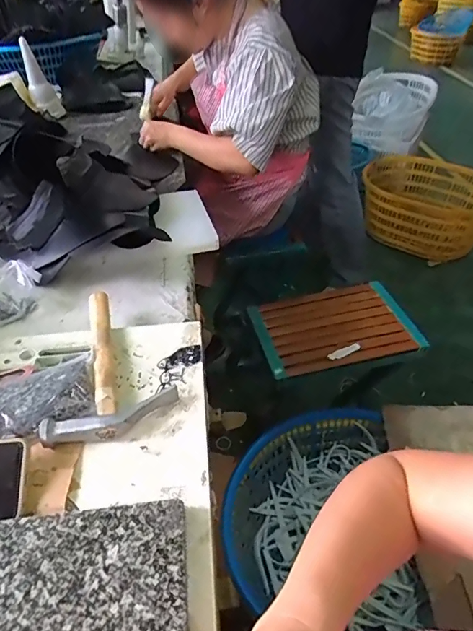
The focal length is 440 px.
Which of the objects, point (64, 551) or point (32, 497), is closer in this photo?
point (64, 551)

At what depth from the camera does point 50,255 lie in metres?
0.738

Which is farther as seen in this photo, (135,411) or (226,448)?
(226,448)

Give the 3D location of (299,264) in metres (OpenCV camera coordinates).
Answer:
(0.251, -0.202, 1.734)

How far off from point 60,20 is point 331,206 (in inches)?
44.83

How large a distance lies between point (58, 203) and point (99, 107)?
2.582ft

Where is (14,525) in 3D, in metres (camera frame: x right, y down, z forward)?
(-0.191, 0.180, 0.374)

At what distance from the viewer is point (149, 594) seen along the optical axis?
13.07 inches

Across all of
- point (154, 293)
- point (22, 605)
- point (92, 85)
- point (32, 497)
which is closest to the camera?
point (22, 605)

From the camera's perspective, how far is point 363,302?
1039 millimetres

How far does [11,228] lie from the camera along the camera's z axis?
2.457ft

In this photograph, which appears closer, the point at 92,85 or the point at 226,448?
the point at 226,448

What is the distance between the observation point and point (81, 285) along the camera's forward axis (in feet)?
2.442

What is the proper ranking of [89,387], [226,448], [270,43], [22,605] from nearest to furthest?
[22,605] → [89,387] → [270,43] → [226,448]

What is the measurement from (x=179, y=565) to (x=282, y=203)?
0.992 m

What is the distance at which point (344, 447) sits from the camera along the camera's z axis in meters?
1.066

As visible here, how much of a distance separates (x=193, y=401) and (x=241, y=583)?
19.73 inches

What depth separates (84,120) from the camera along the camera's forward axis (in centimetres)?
133.0

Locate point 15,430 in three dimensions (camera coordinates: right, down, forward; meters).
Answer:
(-0.226, 0.118, 0.446)

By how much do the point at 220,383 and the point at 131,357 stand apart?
0.969 metres

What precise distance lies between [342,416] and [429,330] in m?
0.939

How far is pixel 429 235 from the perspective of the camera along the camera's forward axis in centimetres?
199.2

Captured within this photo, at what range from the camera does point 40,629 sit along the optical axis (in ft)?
1.041
